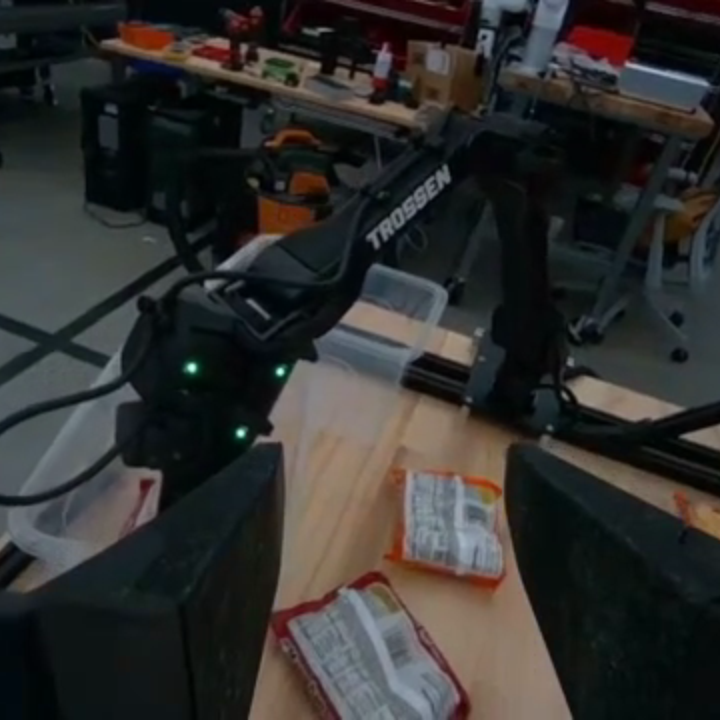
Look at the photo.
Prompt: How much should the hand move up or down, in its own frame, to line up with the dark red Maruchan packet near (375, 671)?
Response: 33.9 cm down.

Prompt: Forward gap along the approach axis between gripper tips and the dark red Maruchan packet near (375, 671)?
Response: Approximately 29.5 cm.

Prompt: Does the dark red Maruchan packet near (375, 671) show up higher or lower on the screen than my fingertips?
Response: Lower.

